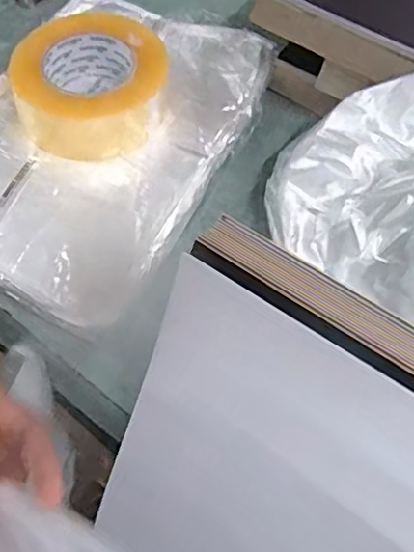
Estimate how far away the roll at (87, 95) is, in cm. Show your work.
Endpoints: (5, 75), (167, 75)
Actual span ~ 13.7 cm
Apparent span = 167 - 5 = 162 px
Focal length ~ 610 px
Depth = focal length * actual span / apparent span = 610 * 13.7 / 162 = 51.6 cm
